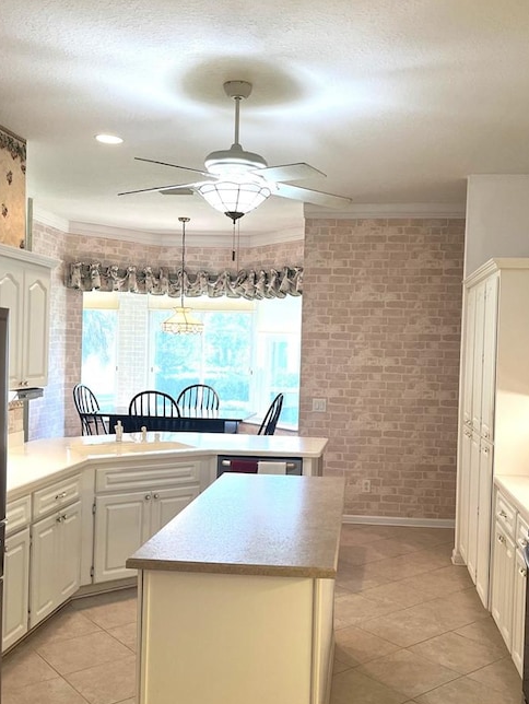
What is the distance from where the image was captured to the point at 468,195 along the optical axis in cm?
481

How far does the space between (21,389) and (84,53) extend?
1.89 meters

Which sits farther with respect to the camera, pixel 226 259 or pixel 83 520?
pixel 226 259

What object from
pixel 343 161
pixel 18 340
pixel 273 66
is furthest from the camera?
pixel 343 161

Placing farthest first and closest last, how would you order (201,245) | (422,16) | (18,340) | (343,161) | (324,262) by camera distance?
(201,245)
(324,262)
(343,161)
(18,340)
(422,16)

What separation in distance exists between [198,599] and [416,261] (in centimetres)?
441

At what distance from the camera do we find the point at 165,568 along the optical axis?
2.14m

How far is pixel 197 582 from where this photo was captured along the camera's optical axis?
219 centimetres

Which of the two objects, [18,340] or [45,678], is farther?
[18,340]

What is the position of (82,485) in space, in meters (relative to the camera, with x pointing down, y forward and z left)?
(0.76, 3.96, 1.03)

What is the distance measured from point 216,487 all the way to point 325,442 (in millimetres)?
1669

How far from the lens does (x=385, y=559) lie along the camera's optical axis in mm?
4998

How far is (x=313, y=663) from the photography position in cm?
215

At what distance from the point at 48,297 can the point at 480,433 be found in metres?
2.75

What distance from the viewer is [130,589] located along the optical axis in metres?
4.32

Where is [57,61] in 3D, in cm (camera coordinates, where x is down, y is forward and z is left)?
(-129, 312, 92)

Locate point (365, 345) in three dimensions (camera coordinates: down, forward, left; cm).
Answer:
(-5, 607, -90)

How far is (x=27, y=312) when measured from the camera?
3.92 meters

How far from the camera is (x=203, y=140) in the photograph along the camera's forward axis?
14.0 ft

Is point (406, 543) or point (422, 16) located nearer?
point (422, 16)

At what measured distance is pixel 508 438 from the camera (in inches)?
147

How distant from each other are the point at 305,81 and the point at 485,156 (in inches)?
64.9

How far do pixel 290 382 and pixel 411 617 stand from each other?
13.8ft
